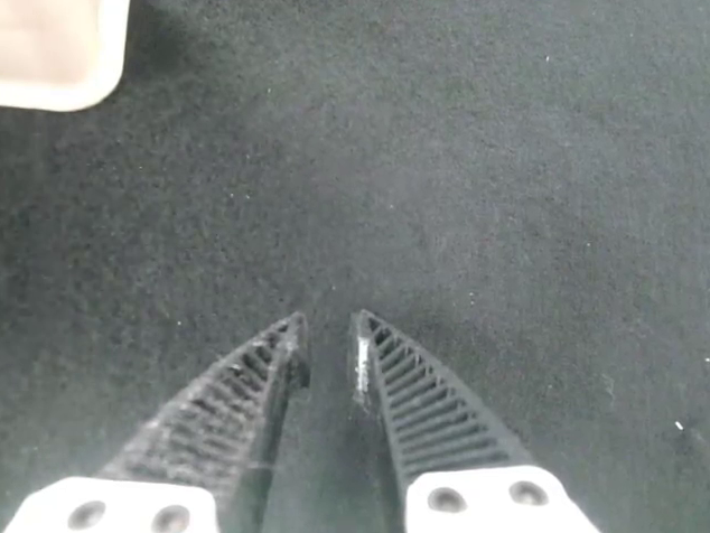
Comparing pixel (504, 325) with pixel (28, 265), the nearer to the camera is pixel (28, 265).
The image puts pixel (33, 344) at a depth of 14.4 centimetres.
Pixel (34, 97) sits 15.6 centimetres from the camera.
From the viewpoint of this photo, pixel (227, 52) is 17.8 centimetres away.
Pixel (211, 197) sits 16.5 centimetres from the camera.
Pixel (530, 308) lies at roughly 18.1 centimetres from the camera.
